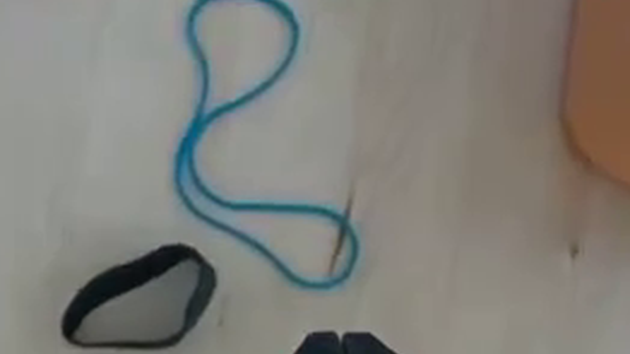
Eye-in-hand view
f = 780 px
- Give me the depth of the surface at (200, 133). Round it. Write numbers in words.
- eleven inches
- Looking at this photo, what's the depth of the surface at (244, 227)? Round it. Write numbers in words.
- eleven inches
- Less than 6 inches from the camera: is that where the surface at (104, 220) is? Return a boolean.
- false
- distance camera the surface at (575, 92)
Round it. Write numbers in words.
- twelve inches
